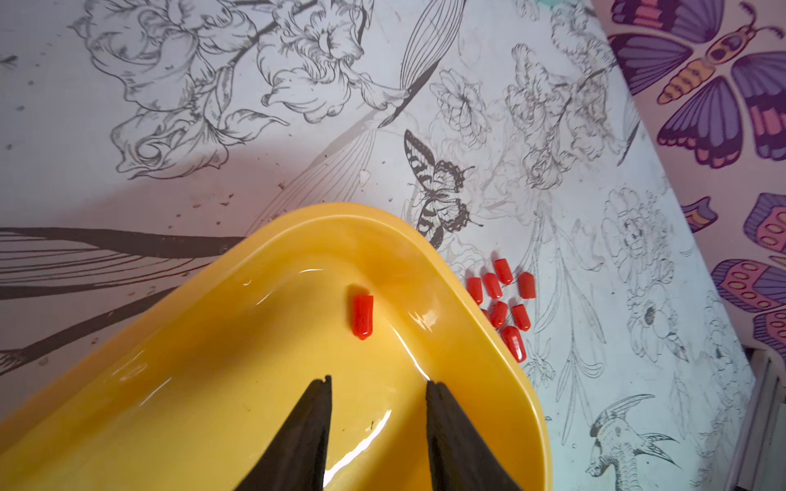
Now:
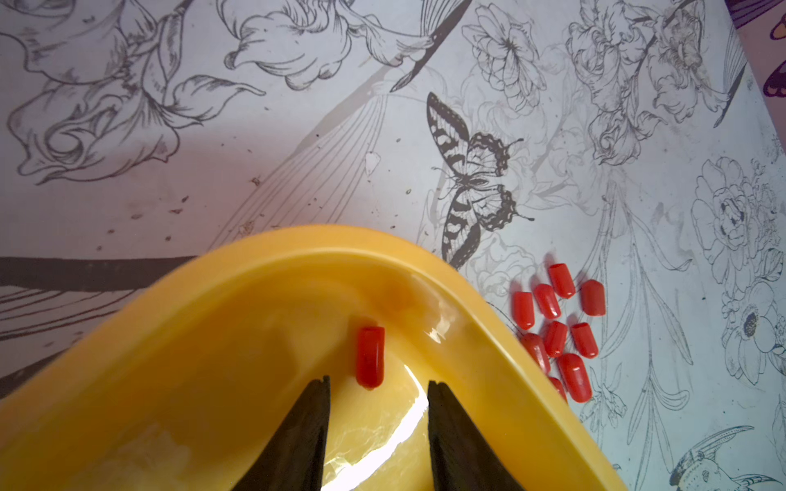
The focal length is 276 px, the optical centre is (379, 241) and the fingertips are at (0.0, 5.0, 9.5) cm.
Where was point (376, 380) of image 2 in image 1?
[367, 332]
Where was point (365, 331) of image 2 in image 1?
[360, 296]
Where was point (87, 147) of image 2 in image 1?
[164, 155]
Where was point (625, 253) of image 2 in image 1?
[552, 255]
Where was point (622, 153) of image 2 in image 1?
[548, 180]
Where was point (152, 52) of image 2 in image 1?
[212, 91]
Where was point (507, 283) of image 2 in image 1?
[463, 271]
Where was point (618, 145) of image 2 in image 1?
[545, 174]
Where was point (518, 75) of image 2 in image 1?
[470, 121]
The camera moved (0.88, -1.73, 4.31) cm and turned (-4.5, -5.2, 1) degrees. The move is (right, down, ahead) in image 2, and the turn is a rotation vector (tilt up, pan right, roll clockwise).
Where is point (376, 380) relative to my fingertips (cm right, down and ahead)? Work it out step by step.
In image 1: (367, 332)
Lens distortion: small
With the camera's turn undone = (367, 332) rotated by (4.5, 5.2, -1) degrees = (393, 309)
Parallax in y = 309 − 380 = -71 px
Pixels from centre = 309 − 241 = 68 px
Depth = (focal length × move down − pixels from centre × move ahead) ÷ parallax = (276 × (-1.73) − 68 × 4.31) ÷ (-71) = (-477.48 − 293.08) ÷ (-71) = -770.56 ÷ (-71) = 10.9 cm
Right of the camera ≈ -0.1 cm
Down from the camera ≈ 5.1 cm
Offset = (right, down, depth) − fingertips = (-0.1, 5.1, 10.9) − (0.0, 5.0, 9.5) = (-0.1, 0.1, 1.4) cm
If I closed now, would that point be between the fingertips? maybe
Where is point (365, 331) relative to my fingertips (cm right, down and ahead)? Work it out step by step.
In image 1: (360, 296)
Lens distortion: small
With the camera's turn undone = (360, 296) rotated by (4.5, 5.2, -1) degrees = (386, 274)
Parallax in y = 274 − 331 = -57 px
Pixels from centre = 274 − 241 = 33 px
Depth = (focal length × move down − pixels from centre × move ahead) ÷ parallax = (276 × (-1.73) − 33 × 4.31) ÷ (-57) = (-477.48 − 142.23) ÷ (-57) = -619.71 ÷ (-57) = 10.9 cm
Right of the camera ≈ -0.6 cm
Down from the camera ≈ 3.3 cm
Offset = (right, down, depth) − fingertips = (-0.6, 3.3, 10.9) − (0.0, 5.0, 9.5) = (-0.6, -1.7, 1.4) cm
If I closed now, would that point be between the fingertips? no
